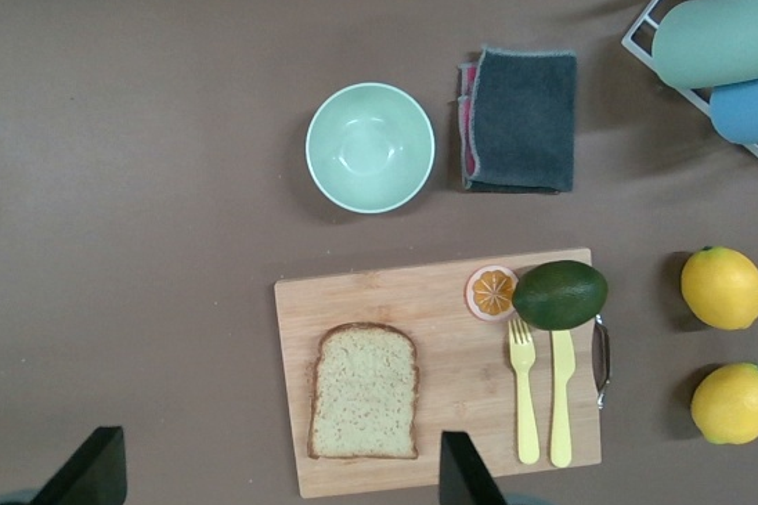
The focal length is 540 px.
From this photo, how wide is the slice?
11 centimeters

